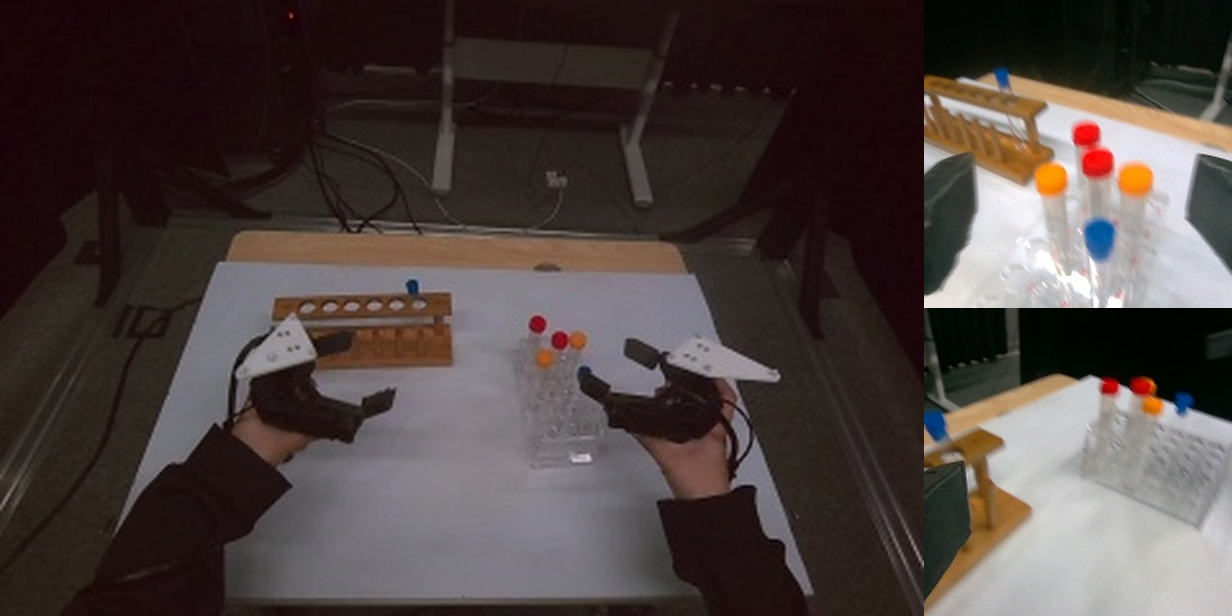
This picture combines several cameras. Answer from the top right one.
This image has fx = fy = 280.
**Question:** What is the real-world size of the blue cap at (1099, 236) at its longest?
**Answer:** 0.9 inches.

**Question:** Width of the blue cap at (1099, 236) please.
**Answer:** 0.6 inches.

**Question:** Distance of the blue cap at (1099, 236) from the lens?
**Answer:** 5.6 inches.

